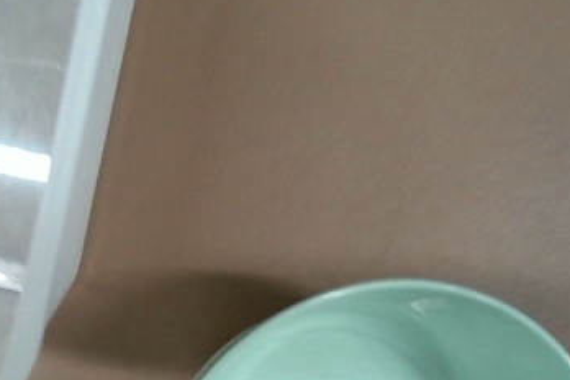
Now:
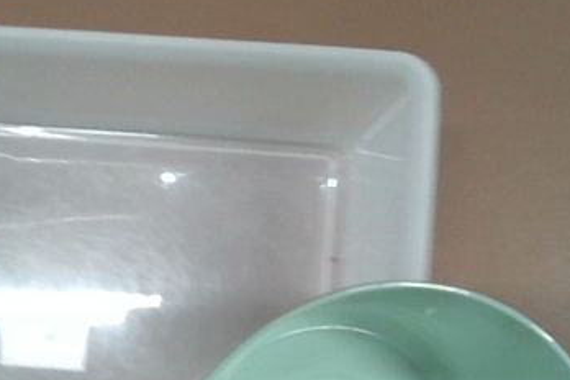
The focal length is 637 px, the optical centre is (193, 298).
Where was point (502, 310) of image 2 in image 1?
moved
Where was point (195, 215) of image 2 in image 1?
out of view
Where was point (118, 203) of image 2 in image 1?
out of view
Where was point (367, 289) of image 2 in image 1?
moved
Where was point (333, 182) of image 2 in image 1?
out of view
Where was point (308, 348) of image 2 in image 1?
moved
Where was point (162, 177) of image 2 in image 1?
out of view
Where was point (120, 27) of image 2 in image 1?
out of view
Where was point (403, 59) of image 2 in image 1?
out of view
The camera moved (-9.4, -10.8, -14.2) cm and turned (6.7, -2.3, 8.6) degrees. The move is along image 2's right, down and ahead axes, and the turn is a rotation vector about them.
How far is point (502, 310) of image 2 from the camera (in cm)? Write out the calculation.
In image 1: it moved, so can't triangulate
Depth by eye ≈ 14.7 cm
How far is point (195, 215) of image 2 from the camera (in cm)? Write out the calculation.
In image 1: out of view, so can't triangulate
Depth by eye ≈ 33.7 cm
